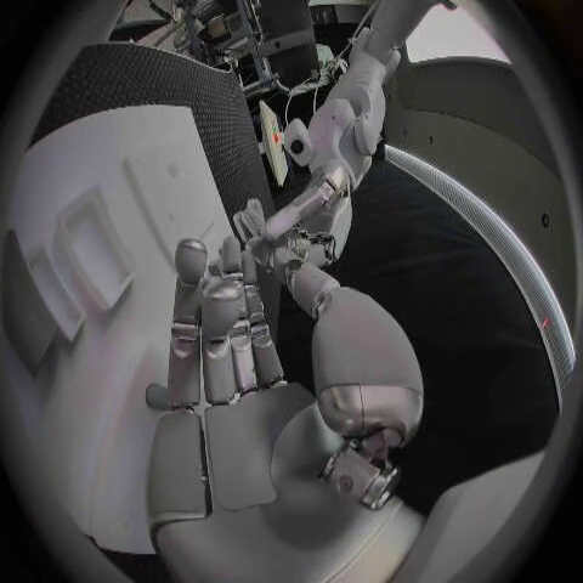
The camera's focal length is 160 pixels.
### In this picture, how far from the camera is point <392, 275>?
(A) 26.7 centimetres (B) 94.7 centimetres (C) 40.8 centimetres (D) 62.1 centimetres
(B) 94.7 centimetres

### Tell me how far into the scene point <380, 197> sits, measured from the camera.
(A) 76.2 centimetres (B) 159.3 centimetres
(B) 159.3 centimetres

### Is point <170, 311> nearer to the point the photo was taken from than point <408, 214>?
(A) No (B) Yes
(B) Yes

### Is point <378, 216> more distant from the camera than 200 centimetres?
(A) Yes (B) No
(B) No

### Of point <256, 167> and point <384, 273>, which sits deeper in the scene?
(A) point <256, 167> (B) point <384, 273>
(B) point <384, 273>

